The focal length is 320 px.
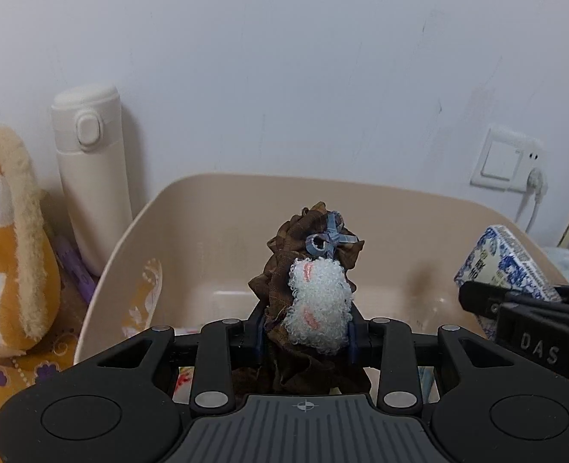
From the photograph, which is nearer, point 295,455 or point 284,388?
point 295,455

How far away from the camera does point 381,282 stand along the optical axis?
0.988 ft

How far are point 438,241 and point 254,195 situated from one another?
174 millimetres

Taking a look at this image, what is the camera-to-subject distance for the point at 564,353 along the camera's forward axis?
74mm

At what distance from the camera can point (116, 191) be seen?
0.25 m

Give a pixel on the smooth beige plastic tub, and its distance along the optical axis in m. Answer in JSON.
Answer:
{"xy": [230, 224], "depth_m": 0.257}

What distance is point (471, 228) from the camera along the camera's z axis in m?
0.26

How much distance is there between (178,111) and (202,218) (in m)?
0.11

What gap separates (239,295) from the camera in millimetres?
288

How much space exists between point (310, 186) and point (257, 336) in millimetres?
161

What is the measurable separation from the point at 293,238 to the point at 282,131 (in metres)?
0.19

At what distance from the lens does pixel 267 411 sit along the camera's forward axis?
5.8 centimetres

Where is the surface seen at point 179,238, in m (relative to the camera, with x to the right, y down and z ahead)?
(-0.081, 0.005, 0.239)

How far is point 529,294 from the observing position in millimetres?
126

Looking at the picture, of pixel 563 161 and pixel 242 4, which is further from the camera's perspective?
pixel 563 161

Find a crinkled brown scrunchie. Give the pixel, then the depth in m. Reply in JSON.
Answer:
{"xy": [307, 267], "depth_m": 0.125}

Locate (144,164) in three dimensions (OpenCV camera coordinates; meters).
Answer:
(-0.143, -0.068, 0.300)

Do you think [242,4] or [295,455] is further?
[242,4]

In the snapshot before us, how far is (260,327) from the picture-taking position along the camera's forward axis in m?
0.11
